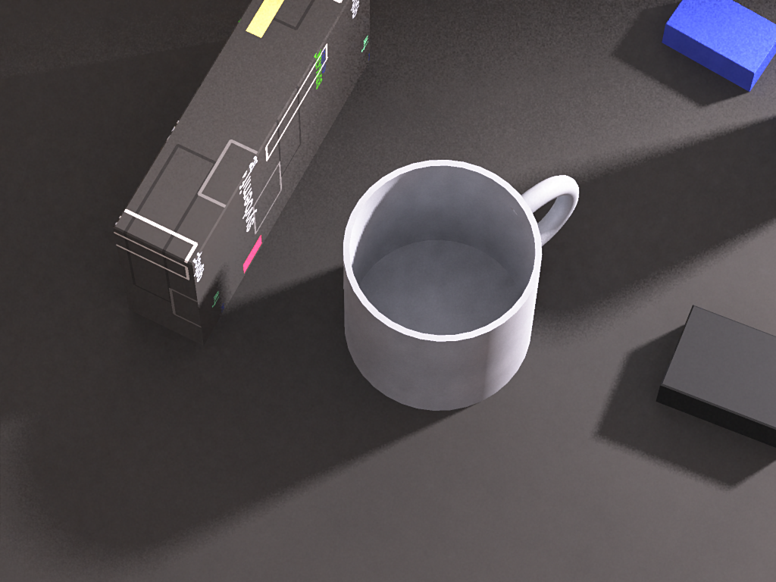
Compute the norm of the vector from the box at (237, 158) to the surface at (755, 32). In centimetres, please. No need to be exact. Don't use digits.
Twenty-nine centimetres
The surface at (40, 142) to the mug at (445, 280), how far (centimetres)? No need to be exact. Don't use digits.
Twenty-two centimetres
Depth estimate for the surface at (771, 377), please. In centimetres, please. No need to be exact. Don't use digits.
One hundred thirty-six centimetres
